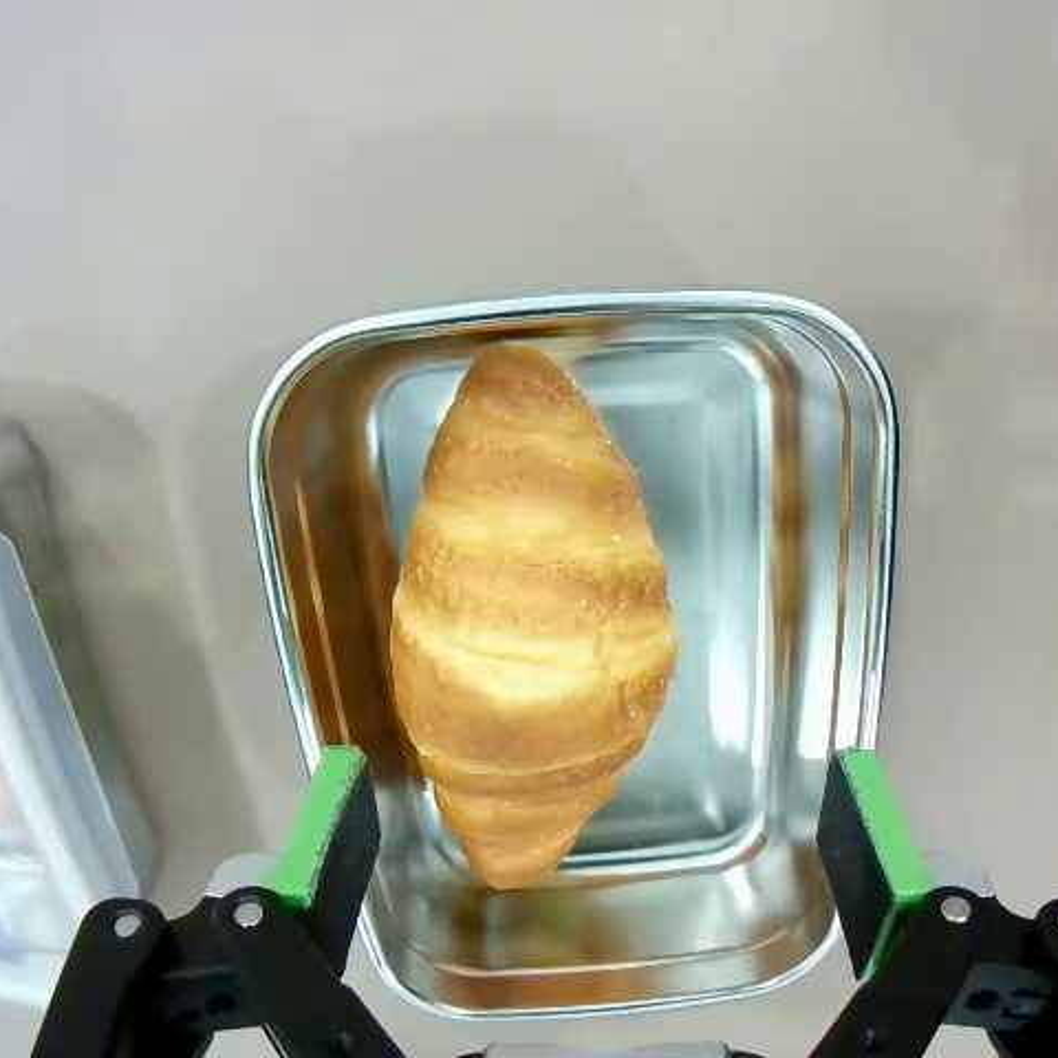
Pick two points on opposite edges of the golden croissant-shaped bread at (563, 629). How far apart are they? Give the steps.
Physical size ≈ 6.5 cm
Edges: (398, 591), (675, 656)
Apparent size = √((675 − 398)² + (656 − 591)²) = 285 px
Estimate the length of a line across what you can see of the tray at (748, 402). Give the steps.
Physical size ≈ 12.9 cm
Edges: (283, 667), (885, 640)
Apparent size = √((885 − 283)² + (667 − 640)²) = 603 px
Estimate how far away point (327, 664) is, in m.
0.172
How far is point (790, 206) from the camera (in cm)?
18.6
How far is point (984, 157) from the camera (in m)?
0.182
